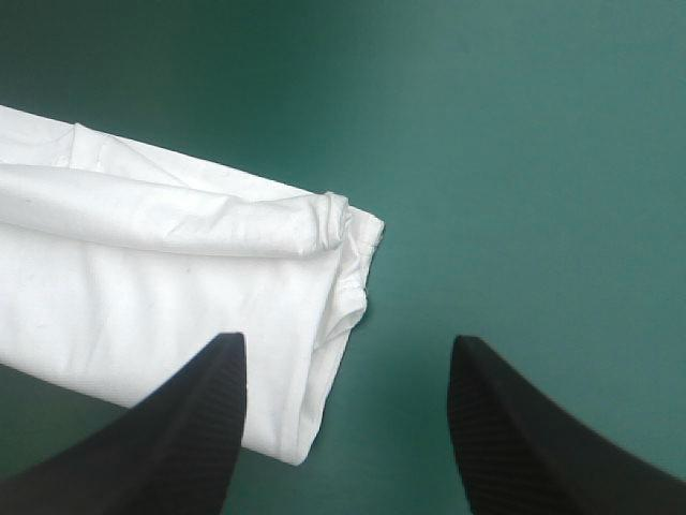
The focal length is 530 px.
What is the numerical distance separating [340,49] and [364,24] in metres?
0.02

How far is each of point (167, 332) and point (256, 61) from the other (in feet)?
0.61

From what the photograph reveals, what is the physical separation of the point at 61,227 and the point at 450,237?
0.819 ft

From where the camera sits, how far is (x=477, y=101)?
33.0 centimetres

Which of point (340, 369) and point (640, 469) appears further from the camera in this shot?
point (340, 369)

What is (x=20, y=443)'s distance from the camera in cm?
31.8

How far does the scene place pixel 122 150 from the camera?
0.35 m

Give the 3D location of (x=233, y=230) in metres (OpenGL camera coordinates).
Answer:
(-0.068, 0.002, -0.329)

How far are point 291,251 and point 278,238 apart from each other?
0.46 inches

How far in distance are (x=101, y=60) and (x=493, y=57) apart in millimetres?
269

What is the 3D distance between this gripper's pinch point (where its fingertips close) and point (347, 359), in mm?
186

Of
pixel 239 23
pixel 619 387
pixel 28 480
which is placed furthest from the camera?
pixel 239 23

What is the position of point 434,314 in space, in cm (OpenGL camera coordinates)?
(5.3, -4.7, -30.3)

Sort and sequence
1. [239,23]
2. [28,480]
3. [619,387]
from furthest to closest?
[239,23] > [619,387] > [28,480]

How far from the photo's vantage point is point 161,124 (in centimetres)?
35.8

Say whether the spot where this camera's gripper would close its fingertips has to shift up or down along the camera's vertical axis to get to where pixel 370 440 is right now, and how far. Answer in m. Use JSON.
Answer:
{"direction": "down", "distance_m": 0.082}

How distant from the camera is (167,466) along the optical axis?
0.240 feet

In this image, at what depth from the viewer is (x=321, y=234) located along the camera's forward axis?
32.1 cm

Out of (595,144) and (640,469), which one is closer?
(640,469)

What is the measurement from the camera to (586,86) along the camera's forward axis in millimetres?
323

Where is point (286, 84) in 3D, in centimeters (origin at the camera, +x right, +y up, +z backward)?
(-3.7, 9.9, -35.2)

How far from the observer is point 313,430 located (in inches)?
11.67

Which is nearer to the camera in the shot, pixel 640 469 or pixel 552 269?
pixel 640 469

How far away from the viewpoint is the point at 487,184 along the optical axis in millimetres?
317

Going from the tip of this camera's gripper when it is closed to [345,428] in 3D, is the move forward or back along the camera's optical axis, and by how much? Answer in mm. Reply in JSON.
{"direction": "forward", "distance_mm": 173}

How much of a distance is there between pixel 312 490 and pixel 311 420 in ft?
0.12

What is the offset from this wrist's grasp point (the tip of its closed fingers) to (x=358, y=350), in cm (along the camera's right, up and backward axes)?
(0.8, -3.5, -18.2)
